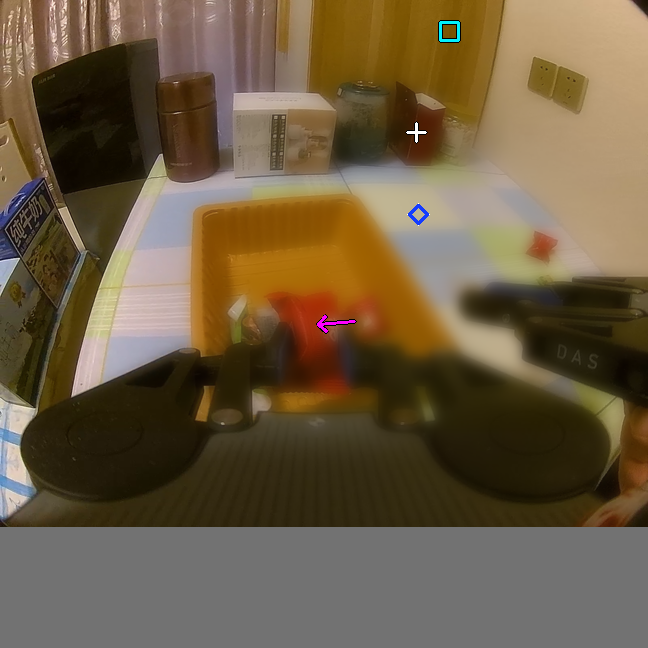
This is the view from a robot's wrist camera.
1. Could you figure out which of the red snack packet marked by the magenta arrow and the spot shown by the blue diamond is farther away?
The spot shown by the blue diamond sits farther back.
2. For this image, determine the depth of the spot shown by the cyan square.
Maybe 52.8 centimeters.
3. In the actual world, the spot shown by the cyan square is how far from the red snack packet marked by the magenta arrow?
Roughly 76.4 centimeters in a straight line.
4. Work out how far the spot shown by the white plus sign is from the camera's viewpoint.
Approximately 57.0 centimeters.
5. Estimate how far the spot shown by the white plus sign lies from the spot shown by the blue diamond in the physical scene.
Just about 20.5 centimeters.
